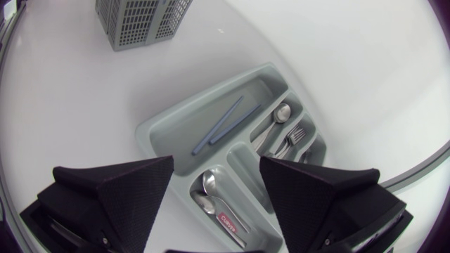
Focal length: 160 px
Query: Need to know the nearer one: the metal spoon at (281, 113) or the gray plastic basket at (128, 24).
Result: gray plastic basket
